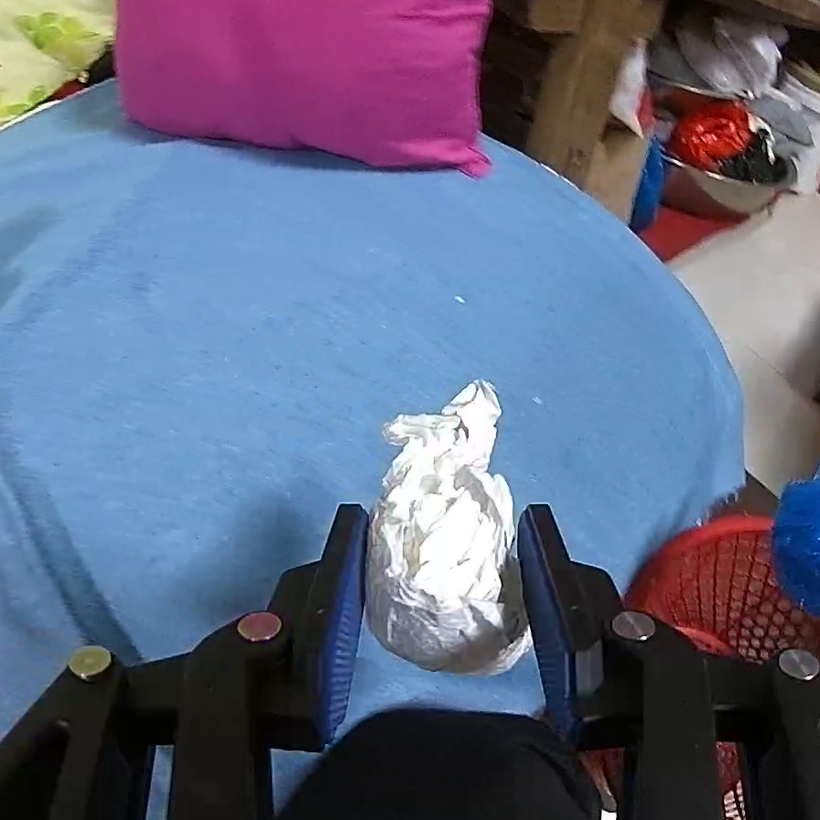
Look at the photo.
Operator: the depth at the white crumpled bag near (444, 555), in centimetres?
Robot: Around 10.6 cm
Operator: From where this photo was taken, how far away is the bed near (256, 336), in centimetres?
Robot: Around 30.3 cm
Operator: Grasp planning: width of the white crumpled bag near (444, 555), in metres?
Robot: Around 0.031 m
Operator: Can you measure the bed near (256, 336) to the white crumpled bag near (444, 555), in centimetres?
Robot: Around 22.9 cm
